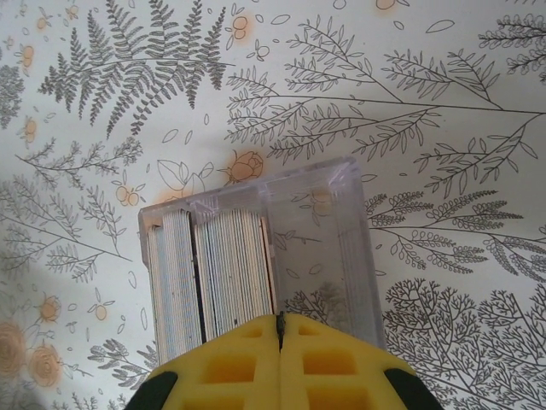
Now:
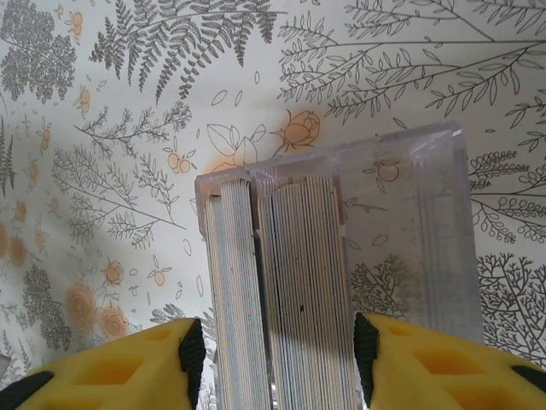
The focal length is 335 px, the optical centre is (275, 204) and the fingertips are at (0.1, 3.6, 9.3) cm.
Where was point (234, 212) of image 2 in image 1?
[175, 240]
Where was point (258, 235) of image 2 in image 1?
[196, 259]
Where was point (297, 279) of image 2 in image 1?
[231, 296]
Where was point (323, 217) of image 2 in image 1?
[252, 241]
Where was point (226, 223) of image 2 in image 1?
[167, 251]
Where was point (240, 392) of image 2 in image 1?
out of view
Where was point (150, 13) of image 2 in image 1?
[106, 53]
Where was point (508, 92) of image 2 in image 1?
[415, 144]
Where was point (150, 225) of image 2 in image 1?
[94, 258]
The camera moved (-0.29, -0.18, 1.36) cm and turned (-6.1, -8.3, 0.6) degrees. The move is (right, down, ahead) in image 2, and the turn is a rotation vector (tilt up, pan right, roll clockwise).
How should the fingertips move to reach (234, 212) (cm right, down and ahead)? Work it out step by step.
Same point in image 1: (175, 240)
Lens distortion: small
Without the rotation = (175, 240) rotated by (6.1, 8.3, -0.6) degrees = (227, 204)
Shift in y = 204 − 212 = -8 px, too small to triangulate
Depth by eye ≈ 10.7 cm
Right of the camera = (x − centre x) × depth / focal length = (234 − 275) × 10.7 / 335 = -1.3 cm
Down from the camera = (y − centre y) × depth / focal length = (212 − 204) × 10.7 / 335 = 0.3 cm
Offset = (right, down, depth) − fingertips = (-1.3, 0.3, 10.7) − (0.1, 3.6, 9.3) = (-1.4, -3.3, 1.4) cm
Between the fingers? no
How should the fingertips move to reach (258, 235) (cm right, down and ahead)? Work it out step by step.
Same point in image 1: (196, 259)
Lens distortion: too large to triangulate
Depth by eye ≈ 10.5 cm
Right of the camera = (x − centre x) × depth / focal length = (258 − 275) × 10.5 / 335 = -0.5 cm
Down from the camera = (y − centre y) × depth / focal length = (235 − 204) × 10.5 / 335 = 1.0 cm
Offset = (right, down, depth) − fingertips = (-0.5, 1.0, 10.5) − (0.1, 3.6, 9.3) = (-0.6, -2.6, 1.2) cm
Between the fingers? no
